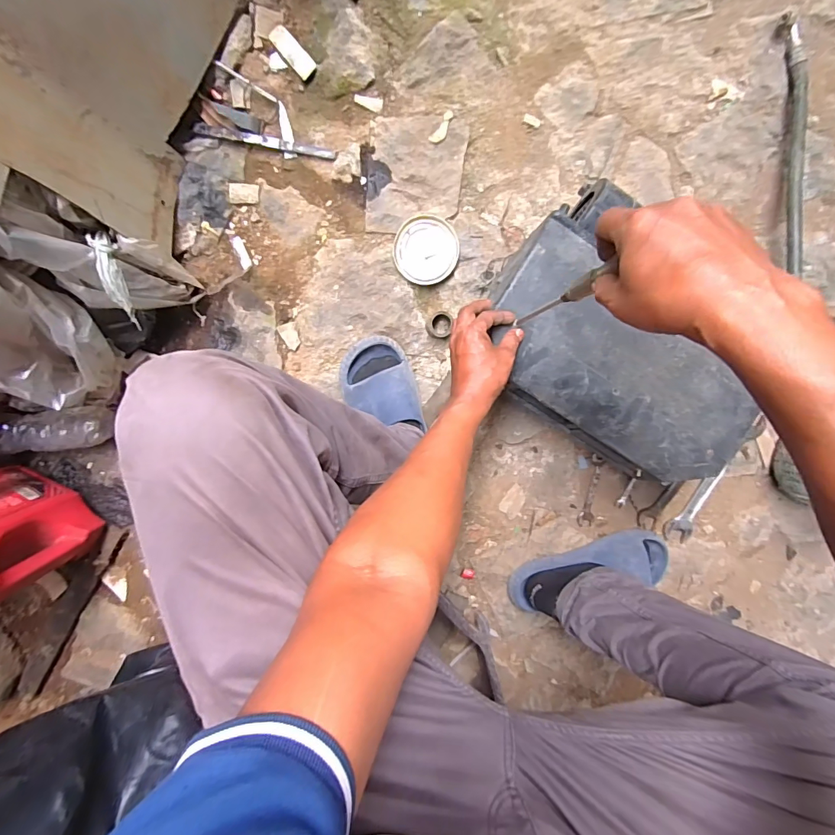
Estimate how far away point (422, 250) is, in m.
0.684
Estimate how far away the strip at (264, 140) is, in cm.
66.5
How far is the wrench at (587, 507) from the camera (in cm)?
77.9
